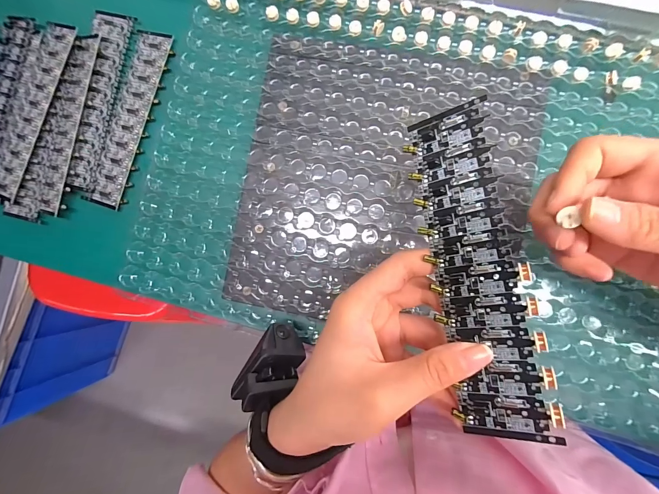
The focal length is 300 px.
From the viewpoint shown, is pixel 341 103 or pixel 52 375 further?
pixel 52 375

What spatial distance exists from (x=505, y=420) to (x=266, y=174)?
225 millimetres

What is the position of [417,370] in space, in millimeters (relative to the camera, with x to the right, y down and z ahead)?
(42, 59, 144)

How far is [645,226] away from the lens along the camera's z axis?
0.13m

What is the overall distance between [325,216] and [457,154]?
0.12 meters

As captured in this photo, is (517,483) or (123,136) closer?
(517,483)

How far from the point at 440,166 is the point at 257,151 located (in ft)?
0.50

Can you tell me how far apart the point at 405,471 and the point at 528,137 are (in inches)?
10.45

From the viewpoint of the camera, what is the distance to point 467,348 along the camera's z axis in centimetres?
14.6

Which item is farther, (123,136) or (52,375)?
(52,375)

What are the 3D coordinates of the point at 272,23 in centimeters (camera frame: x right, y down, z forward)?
(-4.8, -18.8, 25.5)

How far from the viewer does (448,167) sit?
16.2 centimetres

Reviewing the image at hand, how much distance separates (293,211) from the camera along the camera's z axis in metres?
0.25

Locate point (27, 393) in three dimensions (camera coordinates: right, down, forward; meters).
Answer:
(-0.730, 0.355, 0.735)

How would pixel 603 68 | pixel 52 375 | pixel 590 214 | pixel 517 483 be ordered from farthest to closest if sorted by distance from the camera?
pixel 52 375
pixel 603 68
pixel 517 483
pixel 590 214

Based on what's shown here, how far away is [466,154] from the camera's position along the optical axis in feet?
0.52

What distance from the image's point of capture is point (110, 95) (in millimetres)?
279

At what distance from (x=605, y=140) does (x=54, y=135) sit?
0.41 meters

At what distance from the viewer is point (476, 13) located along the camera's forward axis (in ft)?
0.80

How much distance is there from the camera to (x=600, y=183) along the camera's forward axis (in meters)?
0.15

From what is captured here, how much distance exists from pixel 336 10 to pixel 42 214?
31.7cm

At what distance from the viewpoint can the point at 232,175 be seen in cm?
25.4

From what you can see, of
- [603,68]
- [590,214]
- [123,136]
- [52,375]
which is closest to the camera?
[590,214]
